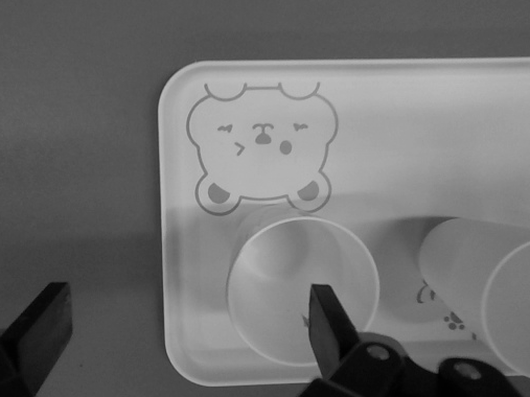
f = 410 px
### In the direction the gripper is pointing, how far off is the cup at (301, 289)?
0.112 m.

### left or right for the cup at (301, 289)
Right.

